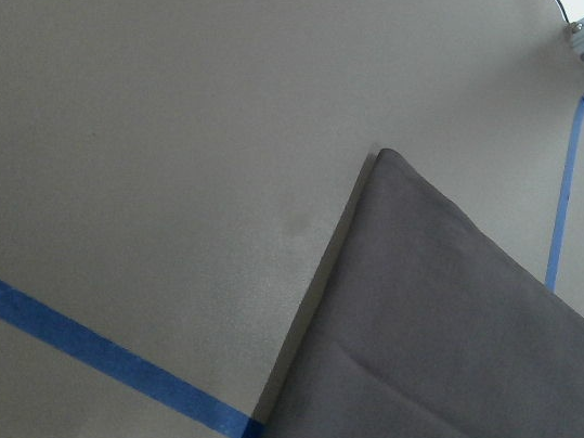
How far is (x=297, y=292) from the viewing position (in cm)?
21.9

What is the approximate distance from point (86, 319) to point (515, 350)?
23.1 cm

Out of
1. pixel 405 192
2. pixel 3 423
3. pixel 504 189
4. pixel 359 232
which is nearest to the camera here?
pixel 3 423

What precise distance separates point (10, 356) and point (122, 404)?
3.9cm

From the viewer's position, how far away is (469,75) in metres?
0.330

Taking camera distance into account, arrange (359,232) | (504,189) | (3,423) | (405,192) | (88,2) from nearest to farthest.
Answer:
(3,423) → (88,2) → (359,232) → (405,192) → (504,189)

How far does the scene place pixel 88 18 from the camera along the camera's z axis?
0.204m

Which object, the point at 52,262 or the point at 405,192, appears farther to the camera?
the point at 405,192

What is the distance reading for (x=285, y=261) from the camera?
22.1 centimetres

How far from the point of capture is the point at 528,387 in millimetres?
282

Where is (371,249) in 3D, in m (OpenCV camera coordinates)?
(0.039, 0.015, 0.246)

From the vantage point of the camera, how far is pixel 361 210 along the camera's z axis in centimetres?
25.0

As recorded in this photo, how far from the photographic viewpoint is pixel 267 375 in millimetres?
202

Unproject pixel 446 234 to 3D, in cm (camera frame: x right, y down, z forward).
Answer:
(8.7, 0.9, 27.8)

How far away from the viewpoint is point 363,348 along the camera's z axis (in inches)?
9.04

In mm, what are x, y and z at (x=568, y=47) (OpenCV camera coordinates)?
(229, -142, 410)

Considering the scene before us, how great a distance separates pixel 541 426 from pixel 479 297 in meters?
0.083

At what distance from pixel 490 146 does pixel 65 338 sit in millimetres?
268

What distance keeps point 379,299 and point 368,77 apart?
0.403 ft

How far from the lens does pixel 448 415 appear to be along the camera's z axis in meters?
0.246

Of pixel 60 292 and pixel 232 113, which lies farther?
pixel 232 113

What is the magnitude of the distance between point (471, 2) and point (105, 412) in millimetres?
342

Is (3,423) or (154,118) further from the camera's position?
(154,118)
